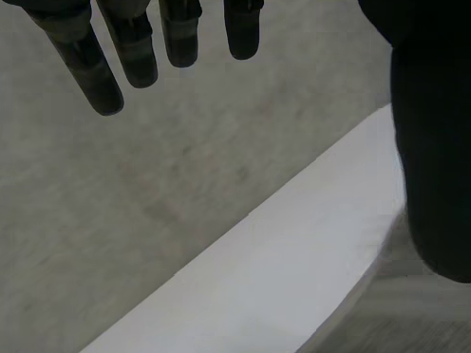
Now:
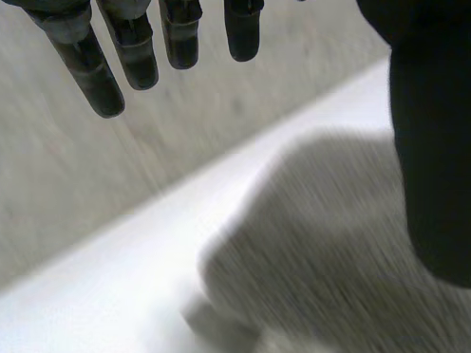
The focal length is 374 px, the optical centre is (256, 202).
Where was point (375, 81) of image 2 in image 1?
[368, 133]
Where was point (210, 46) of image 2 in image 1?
[211, 121]
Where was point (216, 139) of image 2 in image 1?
[227, 207]
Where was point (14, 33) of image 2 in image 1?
[28, 131]
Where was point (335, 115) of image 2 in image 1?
[340, 170]
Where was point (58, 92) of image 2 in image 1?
[71, 181]
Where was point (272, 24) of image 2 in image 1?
[265, 93]
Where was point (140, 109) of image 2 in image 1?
[151, 188]
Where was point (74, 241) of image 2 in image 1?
[95, 331]
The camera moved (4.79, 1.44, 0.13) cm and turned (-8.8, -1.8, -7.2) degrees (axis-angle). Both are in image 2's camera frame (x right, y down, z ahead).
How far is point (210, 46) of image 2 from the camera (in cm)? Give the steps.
Match in image 1: (211, 121)
Lens distortion: small
With the camera's turn undone = (211, 121) rotated by (8.8, 1.8, 7.2) degrees = (236, 54)
Shift in x = 236 - 210 = 26 px
Pixels from centre = 236 - 256 = -20 px
Depth = (focal length * move right - pixels from centre * move ahead) / shift = (374 * 4.79 - (-20) * 0.13) / 26 = (1791.46 - (-2.6)) / 26 = 1794.06 / 26 = 69.0 cm
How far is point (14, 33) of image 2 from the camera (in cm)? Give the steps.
Match in image 1: (28, 131)
Lens distortion: small
With the camera's turn undone = (28, 131) rotated by (8.8, 1.8, 7.2) degrees = (48, 43)
Shift in x = 48 - 14 = 34 px
Pixels from centre = 48 - 256 = -208 px
Depth = (focal length * move right - pixels from centre * move ahead) / shift = (374 * 4.79 - (-208) * 0.13) / 34 = (1791.46 - (-27.04)) / 34 = 1818.5 / 34 = 53.5 cm
